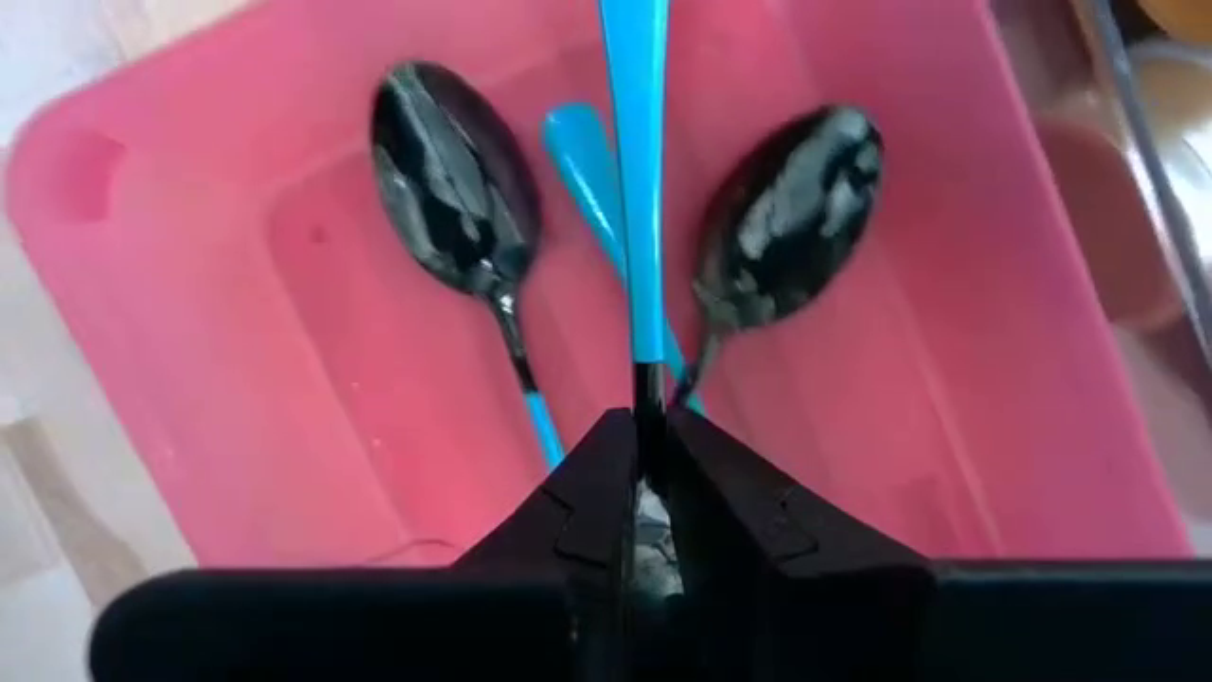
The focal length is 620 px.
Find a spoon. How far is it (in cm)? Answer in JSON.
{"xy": [788, 209], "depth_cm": 15.9}
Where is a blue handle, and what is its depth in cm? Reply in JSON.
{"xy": [574, 133], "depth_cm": 17.6}
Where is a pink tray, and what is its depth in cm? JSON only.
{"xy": [305, 372], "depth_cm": 19.5}
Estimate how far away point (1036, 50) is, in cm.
16.6
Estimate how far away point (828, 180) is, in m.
0.158
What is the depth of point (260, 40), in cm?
18.4
